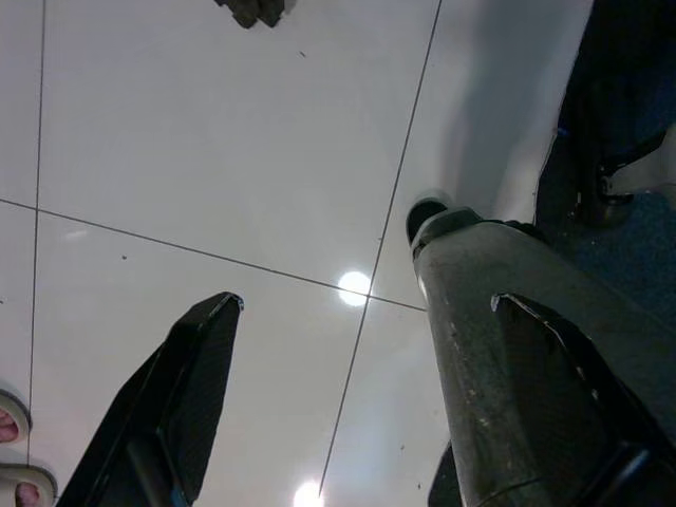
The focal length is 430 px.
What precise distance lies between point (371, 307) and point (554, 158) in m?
0.34

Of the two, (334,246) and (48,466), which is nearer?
(334,246)

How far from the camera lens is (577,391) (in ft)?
0.26

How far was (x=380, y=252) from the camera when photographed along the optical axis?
66.2cm

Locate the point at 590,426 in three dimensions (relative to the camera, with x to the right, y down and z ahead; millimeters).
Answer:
(42, 30, 73)

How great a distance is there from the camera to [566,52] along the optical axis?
1.873 feet

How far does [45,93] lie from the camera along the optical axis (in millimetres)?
678

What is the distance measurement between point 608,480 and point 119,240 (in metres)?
0.77

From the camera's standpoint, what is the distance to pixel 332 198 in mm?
652

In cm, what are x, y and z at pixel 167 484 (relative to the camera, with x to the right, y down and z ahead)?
(-3.0, 4.0, 7.4)

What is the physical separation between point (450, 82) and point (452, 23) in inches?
2.97

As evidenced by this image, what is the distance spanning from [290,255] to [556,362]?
0.61 metres

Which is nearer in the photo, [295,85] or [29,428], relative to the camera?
[295,85]

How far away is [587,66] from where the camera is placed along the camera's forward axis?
0.57m

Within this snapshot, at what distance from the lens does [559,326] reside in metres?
0.09

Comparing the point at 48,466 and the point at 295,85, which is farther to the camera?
the point at 48,466

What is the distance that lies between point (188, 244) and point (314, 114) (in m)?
0.29

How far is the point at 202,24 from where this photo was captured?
616 mm

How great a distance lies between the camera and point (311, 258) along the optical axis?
67.8cm

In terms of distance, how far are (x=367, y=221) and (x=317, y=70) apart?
0.23 metres

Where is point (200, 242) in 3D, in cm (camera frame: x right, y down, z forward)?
(-22.7, -1.6, 69.5)
